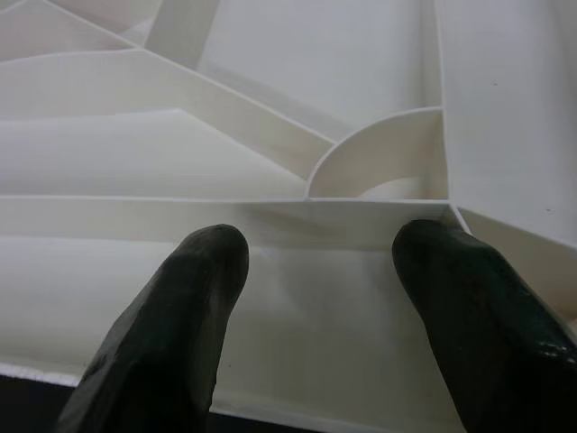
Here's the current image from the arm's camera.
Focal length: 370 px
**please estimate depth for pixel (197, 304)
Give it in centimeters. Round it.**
6 centimeters.

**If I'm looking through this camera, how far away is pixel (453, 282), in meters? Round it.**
0.07 meters.

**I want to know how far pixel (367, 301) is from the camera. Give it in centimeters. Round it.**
11 centimeters.

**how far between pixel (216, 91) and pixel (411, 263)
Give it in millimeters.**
100 millimeters.

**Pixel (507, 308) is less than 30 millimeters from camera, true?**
Nope.

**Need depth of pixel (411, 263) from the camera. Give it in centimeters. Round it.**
9 centimeters.

